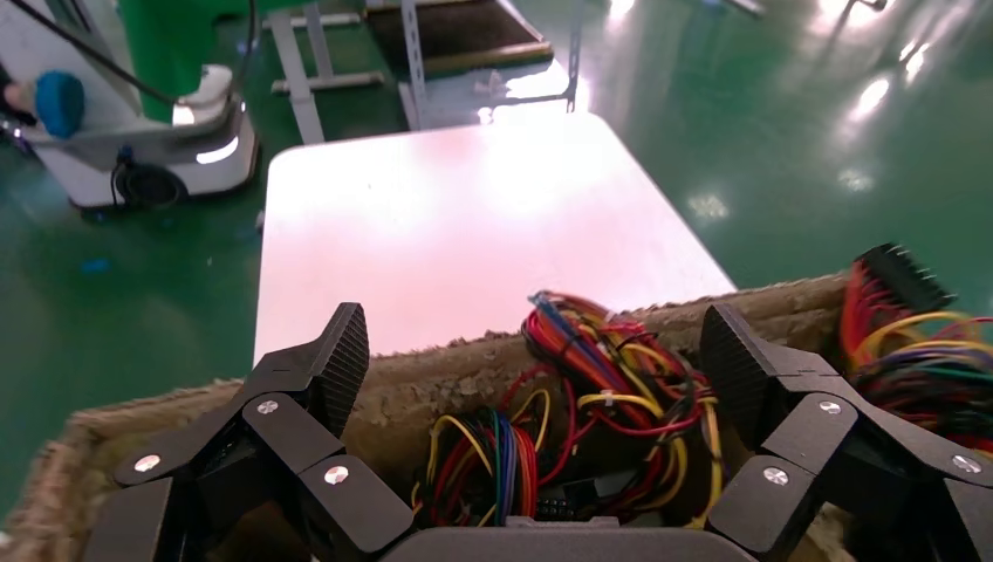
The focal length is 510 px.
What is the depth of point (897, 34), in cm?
267.9
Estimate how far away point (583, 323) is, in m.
0.233
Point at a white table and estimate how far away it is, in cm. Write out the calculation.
Location: (468, 223)
Edges: (261, 262), (669, 202)
Apparent size = √((669 - 261)² + (262 - 202)²) = 412 px
Actual size ≈ 57.9 cm
Distance from the camera = focal length × actual size / apparent size = 510 × 57.9 / 412 = 71.7 cm
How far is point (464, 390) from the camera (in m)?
0.247
